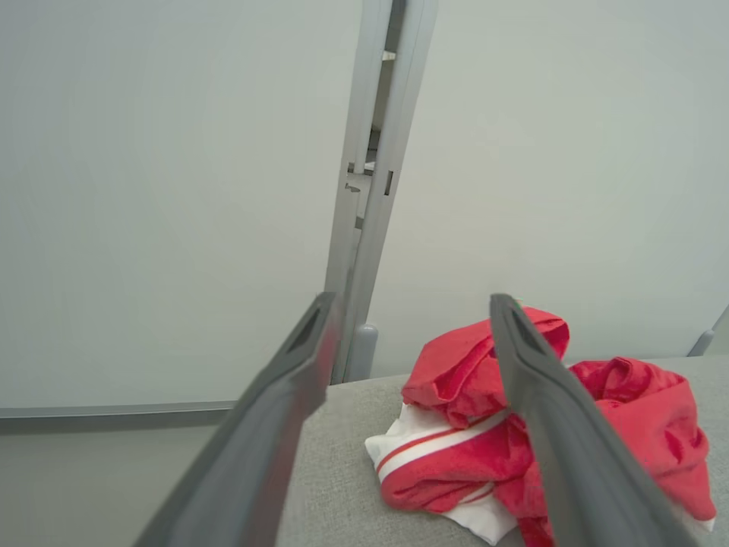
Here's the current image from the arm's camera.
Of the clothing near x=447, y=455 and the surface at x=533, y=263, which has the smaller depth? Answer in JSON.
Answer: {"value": "clothing near x=447, y=455"}
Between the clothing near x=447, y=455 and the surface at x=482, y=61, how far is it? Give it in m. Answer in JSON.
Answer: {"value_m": 0.503}
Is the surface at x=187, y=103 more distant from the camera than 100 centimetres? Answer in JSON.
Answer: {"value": false}
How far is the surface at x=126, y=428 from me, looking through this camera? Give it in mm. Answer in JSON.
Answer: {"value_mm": 698}
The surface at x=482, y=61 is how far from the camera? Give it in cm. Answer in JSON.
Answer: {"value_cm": 50.4}
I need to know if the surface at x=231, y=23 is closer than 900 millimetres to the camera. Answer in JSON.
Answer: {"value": true}
